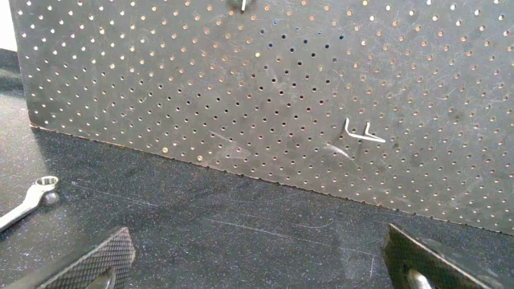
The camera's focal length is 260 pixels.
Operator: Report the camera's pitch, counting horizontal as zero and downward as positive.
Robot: 29 deg
